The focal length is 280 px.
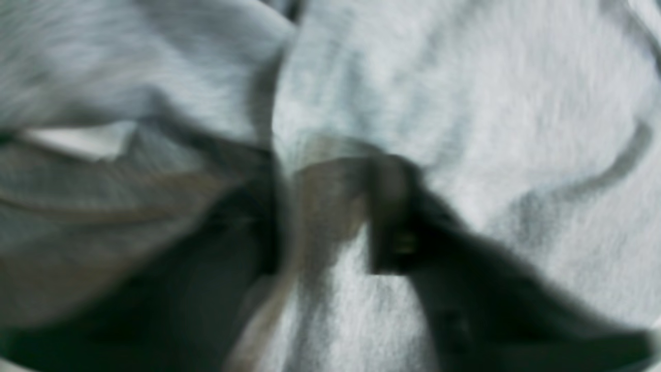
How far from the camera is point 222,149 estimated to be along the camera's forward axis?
0.324ft

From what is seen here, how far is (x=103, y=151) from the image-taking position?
95mm

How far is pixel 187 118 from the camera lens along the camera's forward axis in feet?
0.320

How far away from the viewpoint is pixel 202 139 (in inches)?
3.88
